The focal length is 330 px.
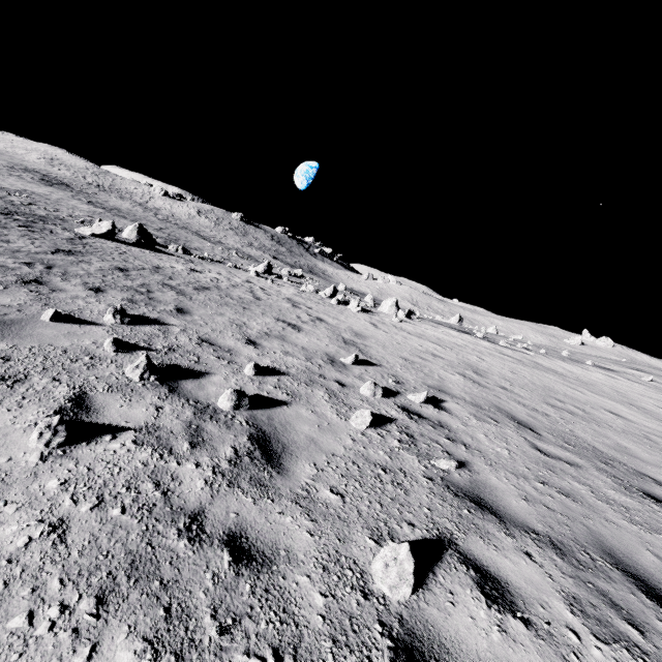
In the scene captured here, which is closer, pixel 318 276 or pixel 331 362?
pixel 331 362

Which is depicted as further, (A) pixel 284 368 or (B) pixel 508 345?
(B) pixel 508 345

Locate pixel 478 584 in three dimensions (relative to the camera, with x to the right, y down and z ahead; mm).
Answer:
(1190, 2050, 2672)

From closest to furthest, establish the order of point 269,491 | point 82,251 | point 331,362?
point 269,491 < point 331,362 < point 82,251

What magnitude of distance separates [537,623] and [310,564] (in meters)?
1.77

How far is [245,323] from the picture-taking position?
29.4 ft

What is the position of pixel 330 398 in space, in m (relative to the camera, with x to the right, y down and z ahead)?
(-0.01, 1.12, 5.50)

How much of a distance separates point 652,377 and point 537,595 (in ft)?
66.0

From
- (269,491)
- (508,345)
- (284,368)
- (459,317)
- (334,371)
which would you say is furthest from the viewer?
(459,317)

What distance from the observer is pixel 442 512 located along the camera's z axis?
3436mm

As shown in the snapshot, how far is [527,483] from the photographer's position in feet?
15.0

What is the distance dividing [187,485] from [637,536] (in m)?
5.31

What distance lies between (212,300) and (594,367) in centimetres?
1945

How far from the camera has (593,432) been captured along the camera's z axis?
793 cm

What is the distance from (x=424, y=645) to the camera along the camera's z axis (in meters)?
2.09

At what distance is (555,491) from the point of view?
4.57 m

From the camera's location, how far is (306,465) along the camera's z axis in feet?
11.6

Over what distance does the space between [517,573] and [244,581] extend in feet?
7.82

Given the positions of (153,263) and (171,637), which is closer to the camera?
(171,637)

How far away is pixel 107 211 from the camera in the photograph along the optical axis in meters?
40.0

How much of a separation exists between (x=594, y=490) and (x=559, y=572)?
2.64m

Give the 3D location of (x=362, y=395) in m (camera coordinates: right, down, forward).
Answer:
(0.58, 1.18, 6.05)

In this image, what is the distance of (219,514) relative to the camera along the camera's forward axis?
2.61m
